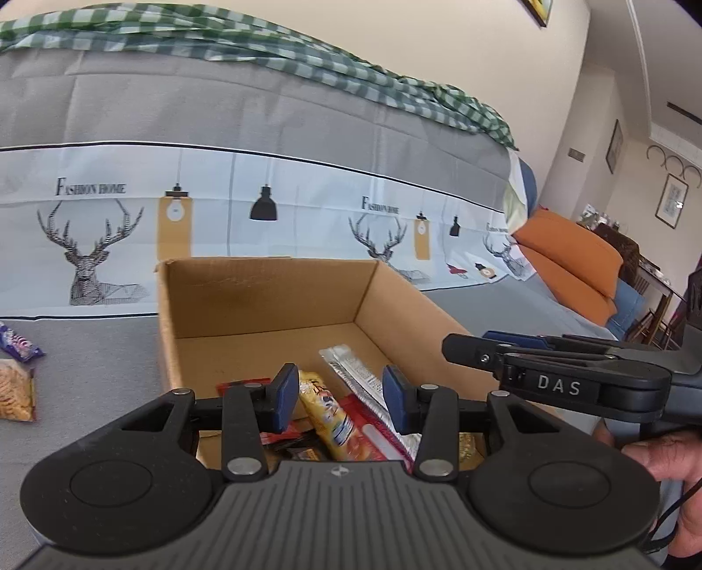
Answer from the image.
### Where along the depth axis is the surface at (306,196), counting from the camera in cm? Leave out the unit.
62.7

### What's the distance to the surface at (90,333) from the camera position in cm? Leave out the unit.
31.4

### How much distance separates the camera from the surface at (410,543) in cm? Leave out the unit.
4.1

